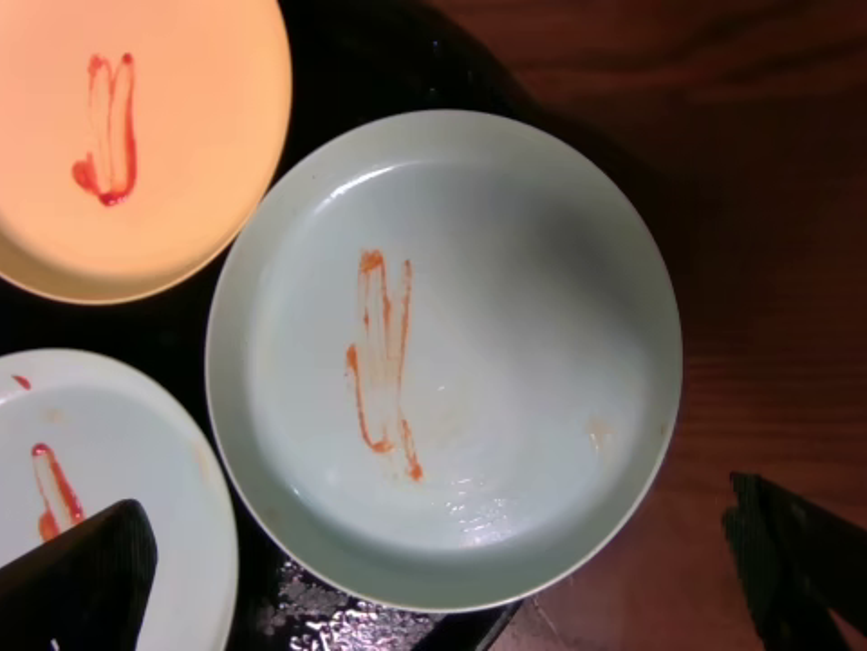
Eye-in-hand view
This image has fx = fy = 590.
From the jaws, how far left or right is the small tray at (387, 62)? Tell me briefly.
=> Probably 2 cm left.
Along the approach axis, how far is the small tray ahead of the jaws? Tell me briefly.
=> Around 21 cm to go.
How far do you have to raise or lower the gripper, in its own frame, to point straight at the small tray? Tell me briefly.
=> Just 7 cm up.
